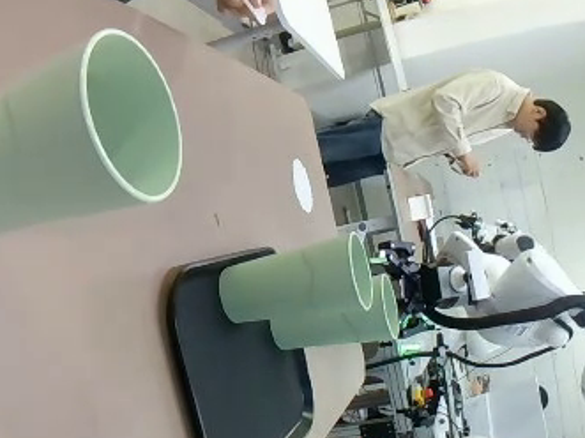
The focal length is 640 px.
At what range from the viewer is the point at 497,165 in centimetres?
511.7

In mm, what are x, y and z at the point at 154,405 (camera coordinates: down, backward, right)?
(162, -541, -123)

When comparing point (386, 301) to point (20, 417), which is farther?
point (386, 301)

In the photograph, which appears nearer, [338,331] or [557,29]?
[338,331]

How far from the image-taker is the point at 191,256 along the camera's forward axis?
0.673m

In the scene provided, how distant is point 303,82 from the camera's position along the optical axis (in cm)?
426.8

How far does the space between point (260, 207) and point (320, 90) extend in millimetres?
3534

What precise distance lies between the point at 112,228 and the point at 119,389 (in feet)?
0.456

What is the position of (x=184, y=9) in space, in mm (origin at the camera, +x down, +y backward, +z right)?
(-1091, -3190, -559)

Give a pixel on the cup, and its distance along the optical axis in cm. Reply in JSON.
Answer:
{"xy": [32, 163], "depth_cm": 28.2}

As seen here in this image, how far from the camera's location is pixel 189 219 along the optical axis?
2.273ft

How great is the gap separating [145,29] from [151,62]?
0.388 metres

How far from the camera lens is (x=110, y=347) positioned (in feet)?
1.644

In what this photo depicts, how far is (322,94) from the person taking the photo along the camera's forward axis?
4398 mm

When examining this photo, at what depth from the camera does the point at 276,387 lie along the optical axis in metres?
0.801

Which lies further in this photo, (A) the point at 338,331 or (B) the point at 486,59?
(B) the point at 486,59

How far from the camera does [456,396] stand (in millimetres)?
3095

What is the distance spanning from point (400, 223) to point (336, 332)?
1.743 metres
